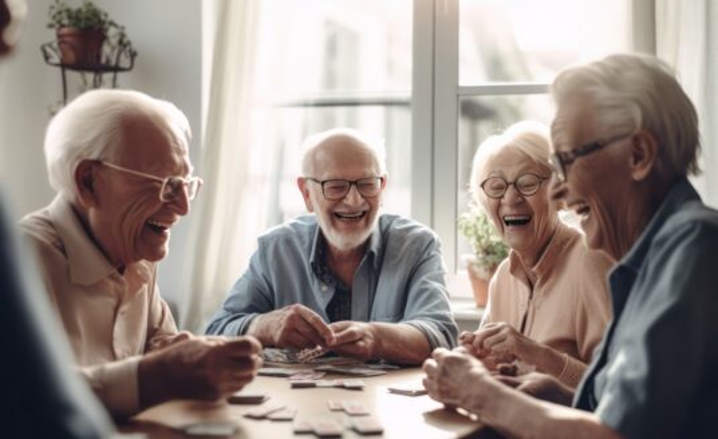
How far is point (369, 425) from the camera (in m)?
1.657
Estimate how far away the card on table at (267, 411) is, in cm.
177.4
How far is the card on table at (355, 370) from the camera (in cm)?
229.5
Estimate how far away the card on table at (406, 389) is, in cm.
207.0
